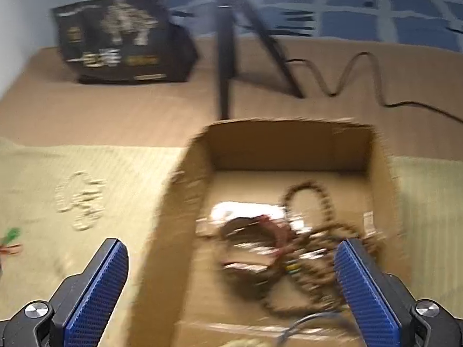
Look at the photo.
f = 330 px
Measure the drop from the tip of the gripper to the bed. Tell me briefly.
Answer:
I'd estimate 13.9 centimeters.
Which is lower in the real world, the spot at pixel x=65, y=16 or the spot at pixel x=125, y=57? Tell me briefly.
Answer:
The spot at pixel x=125, y=57 is lower.
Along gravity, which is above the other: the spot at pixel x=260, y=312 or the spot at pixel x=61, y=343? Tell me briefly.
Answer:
It's the spot at pixel x=61, y=343.
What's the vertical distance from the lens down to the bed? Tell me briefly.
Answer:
The camera is at 25.6 centimeters.
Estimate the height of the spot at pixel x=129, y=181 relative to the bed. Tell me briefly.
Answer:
Its height is 0.0 centimeters.
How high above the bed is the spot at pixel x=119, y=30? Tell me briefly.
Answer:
It's 9.2 centimeters up.
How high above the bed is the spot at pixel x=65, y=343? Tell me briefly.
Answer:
Its height is 18.3 centimeters.
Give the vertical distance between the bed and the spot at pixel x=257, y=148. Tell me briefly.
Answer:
Its height is 3.4 centimeters.
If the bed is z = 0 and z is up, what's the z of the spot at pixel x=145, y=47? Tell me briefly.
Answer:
It's 6.4 centimeters up.
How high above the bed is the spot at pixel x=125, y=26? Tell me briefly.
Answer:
It's 9.6 centimeters up.
